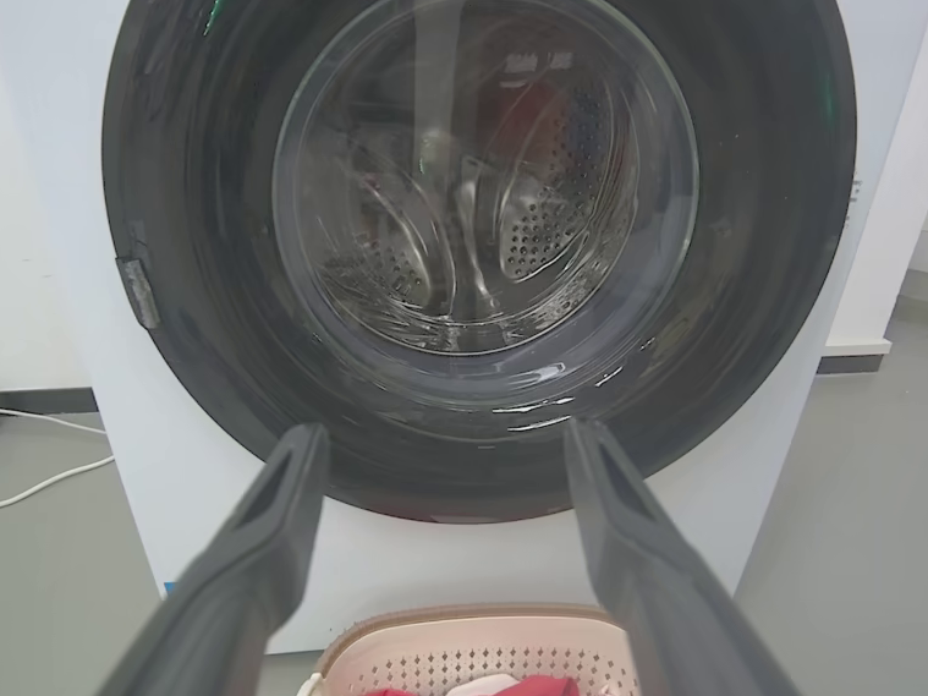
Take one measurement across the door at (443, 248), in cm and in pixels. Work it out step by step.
Actual size ~ 48.0 cm
Edges: (115, 248), (828, 248)
Apparent size = 828 - 115 = 713 px
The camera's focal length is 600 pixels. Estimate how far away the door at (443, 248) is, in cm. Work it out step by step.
Depth = focal length * actual size / apparent size = 600 * 48.0 / 713 = 40.4 cm
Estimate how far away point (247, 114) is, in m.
0.370
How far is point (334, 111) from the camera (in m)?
0.403
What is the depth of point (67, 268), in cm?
40.8
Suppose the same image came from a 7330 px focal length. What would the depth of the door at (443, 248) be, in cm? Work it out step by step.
Depth = focal length * actual size / apparent size = 7330 * 48.0 / 713 = 493.5 cm
